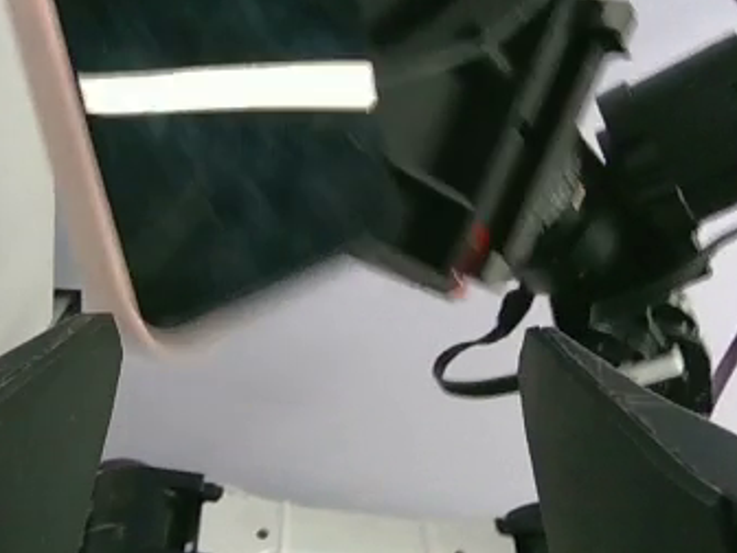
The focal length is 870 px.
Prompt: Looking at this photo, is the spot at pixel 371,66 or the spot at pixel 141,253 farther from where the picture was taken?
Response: the spot at pixel 371,66

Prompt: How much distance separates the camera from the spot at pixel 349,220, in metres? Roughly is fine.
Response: 0.19 m

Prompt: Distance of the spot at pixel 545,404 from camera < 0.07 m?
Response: no

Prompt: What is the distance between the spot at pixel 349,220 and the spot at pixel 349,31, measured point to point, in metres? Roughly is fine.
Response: 0.04 m

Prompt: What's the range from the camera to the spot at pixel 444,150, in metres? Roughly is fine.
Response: 0.23 m

